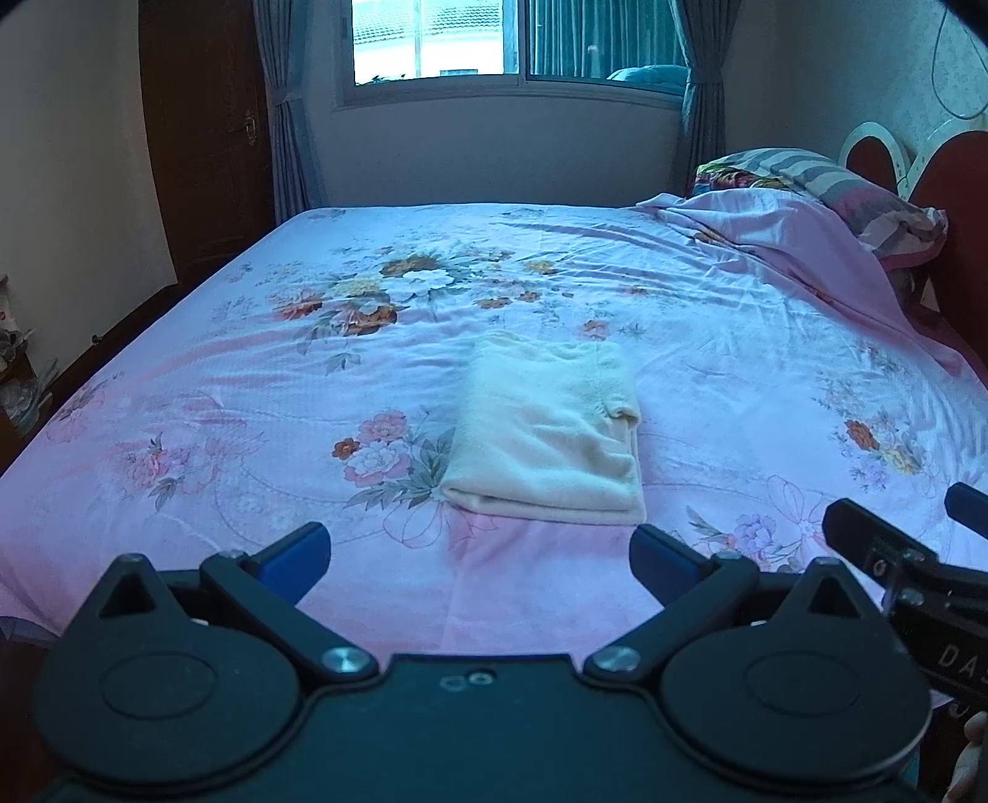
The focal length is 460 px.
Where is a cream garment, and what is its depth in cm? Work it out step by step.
Location: (547, 425)
Endpoints: (457, 420), (636, 437)
Apparent size = sqrt((636 - 457)^2 + (437 - 420)^2) = 180 px
Real size ≈ 18.1 cm
Distance from the camera = focal length * real size / apparent size = 460 * 18.1 / 180 = 46.3 cm
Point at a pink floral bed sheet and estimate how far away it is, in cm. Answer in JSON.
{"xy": [246, 395], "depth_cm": 57.1}
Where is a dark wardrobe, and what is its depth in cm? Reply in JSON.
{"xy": [204, 136], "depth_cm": 180.3}
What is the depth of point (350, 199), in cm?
202.7
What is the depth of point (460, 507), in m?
0.41
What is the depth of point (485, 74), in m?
1.69
